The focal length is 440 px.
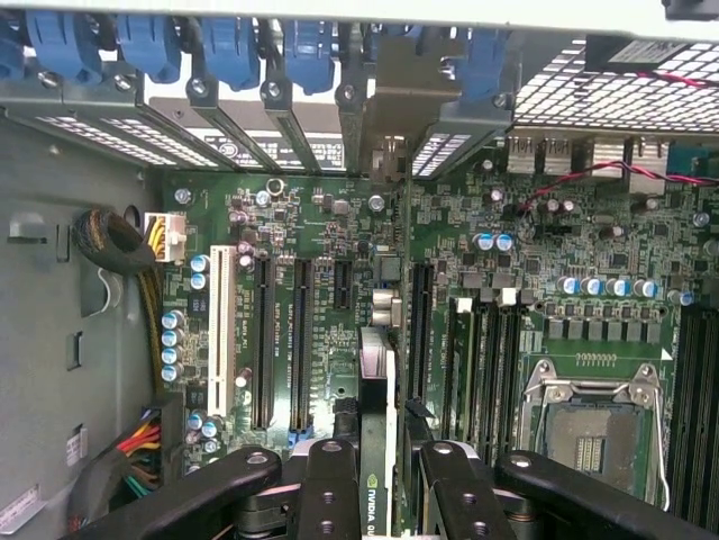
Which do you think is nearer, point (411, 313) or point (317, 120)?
point (317, 120)

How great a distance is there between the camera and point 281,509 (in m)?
0.09

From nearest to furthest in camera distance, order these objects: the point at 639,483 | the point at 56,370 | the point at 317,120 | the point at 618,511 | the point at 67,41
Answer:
the point at 618,511 < the point at 67,41 < the point at 317,120 < the point at 56,370 < the point at 639,483

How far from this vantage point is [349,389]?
23.4 centimetres

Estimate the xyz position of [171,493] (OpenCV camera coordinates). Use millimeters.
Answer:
(-36, 42, 84)

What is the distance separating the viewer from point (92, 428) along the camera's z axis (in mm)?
187

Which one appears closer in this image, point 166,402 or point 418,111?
point 418,111

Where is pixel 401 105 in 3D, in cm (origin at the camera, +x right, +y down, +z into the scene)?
(1.1, -4.5, 11.6)

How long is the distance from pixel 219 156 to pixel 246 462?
138 millimetres

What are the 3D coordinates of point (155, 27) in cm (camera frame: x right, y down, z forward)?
(-4.9, -5.9, 10.5)

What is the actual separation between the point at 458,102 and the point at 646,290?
0.564ft

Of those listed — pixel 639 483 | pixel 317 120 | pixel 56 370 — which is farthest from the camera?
pixel 639 483

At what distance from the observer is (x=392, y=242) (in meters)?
0.23

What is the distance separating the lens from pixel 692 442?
9.30 inches

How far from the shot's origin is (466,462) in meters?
0.10

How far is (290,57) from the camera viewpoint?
0.11m

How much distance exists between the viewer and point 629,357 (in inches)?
9.21

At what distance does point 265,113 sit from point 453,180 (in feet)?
0.41

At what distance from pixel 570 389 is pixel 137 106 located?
0.23m

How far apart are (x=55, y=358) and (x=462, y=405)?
0.19 meters

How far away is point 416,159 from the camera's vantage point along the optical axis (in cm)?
17.3

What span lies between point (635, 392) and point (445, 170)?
0.515 ft

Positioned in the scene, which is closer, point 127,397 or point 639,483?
point 127,397
